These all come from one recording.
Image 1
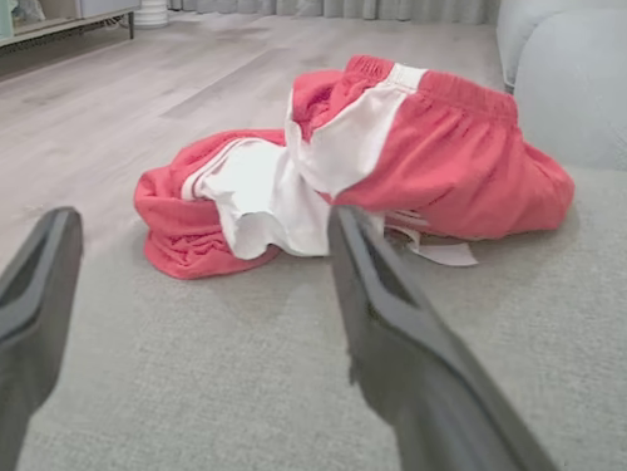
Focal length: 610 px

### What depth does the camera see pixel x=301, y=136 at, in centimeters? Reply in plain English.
Roughly 35.4 centimeters.

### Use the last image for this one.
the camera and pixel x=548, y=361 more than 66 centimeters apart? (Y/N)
N

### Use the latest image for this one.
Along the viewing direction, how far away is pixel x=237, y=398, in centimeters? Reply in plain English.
Depth: 26.9 centimeters.

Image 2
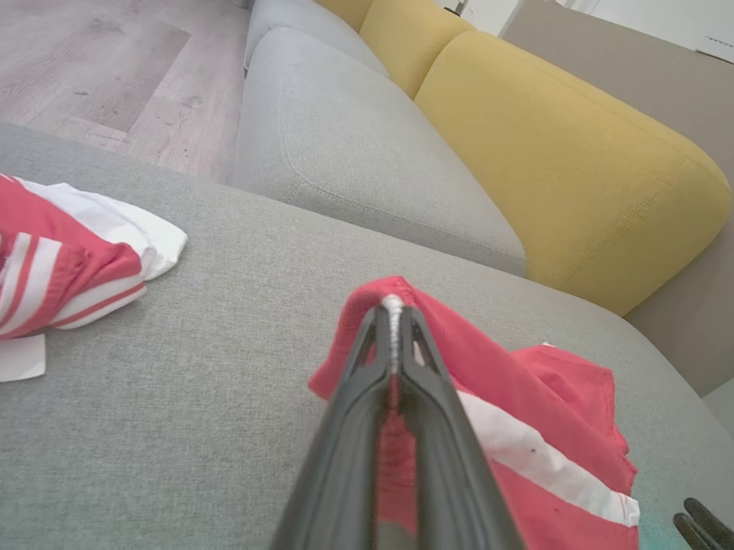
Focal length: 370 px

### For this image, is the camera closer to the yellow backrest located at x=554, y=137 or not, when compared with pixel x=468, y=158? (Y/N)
Y

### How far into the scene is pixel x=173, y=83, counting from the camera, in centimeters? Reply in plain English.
I'd estimate 139.6 centimeters.

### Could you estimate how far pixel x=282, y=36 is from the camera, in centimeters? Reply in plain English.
Close to 117.2 centimeters.

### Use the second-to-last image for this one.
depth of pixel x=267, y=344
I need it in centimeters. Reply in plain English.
It's about 29.8 centimeters away.

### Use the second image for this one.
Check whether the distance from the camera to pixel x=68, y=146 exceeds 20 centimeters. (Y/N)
Y

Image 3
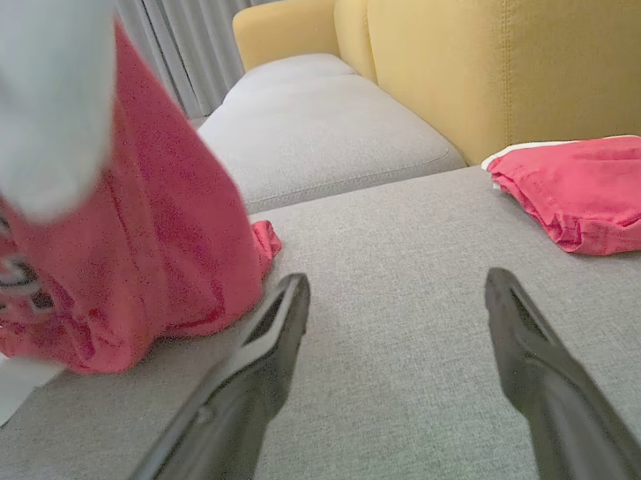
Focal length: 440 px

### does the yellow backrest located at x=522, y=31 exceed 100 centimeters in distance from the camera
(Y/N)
N

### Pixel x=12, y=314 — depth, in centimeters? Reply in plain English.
The camera is 26.0 centimeters from pixel x=12, y=314.

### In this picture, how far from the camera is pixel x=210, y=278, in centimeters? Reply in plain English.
27.5 centimeters, roughly.

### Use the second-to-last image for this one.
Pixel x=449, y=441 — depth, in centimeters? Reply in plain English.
That's 6.3 centimeters.

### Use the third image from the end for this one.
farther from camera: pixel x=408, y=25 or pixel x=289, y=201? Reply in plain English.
Pixel x=408, y=25 is farther.

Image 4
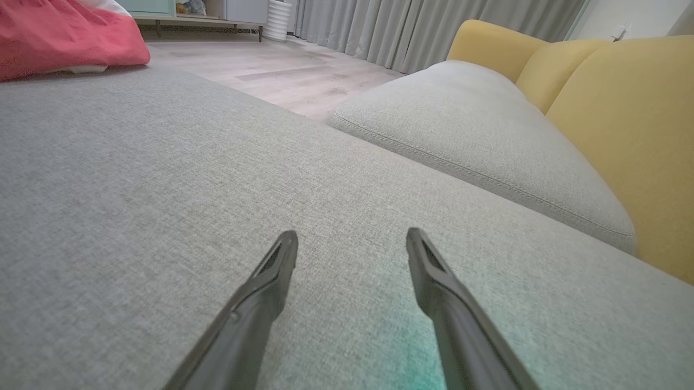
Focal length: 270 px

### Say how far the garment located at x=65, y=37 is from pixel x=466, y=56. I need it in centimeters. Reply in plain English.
Roughly 266.6 centimeters.

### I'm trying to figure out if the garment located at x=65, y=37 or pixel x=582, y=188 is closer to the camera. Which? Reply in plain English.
The closer one is the garment located at x=65, y=37.

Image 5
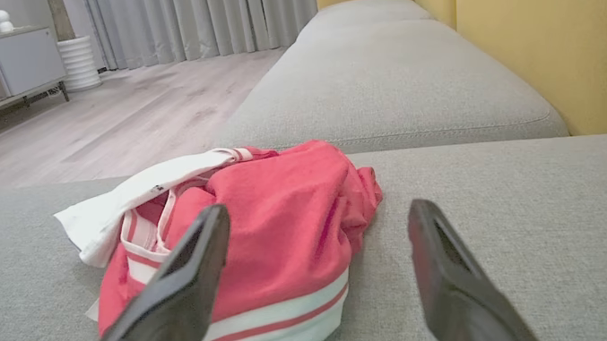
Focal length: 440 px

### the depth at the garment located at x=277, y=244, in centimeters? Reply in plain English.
Close to 22.2 centimeters.

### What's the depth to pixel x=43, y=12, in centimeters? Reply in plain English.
It's roughly 330.6 centimeters from the lens.

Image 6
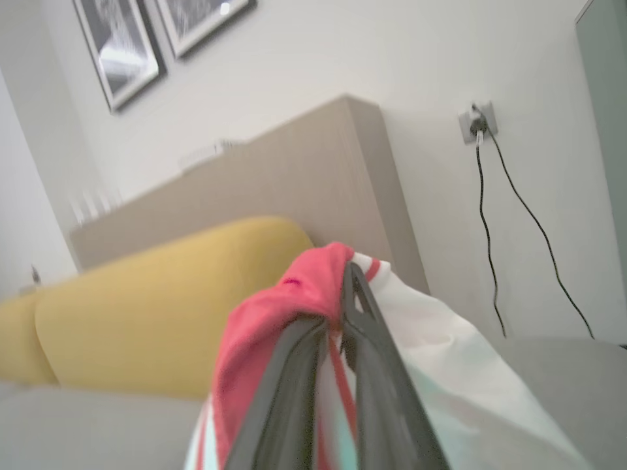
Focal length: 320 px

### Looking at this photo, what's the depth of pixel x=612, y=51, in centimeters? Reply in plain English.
Estimated at 60.0 centimeters.

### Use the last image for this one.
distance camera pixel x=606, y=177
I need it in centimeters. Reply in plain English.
The depth is 72.7 centimeters.

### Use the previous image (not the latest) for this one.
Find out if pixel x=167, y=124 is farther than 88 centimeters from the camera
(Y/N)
Y

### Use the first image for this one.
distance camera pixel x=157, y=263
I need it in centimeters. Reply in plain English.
36.4 centimeters, roughly.

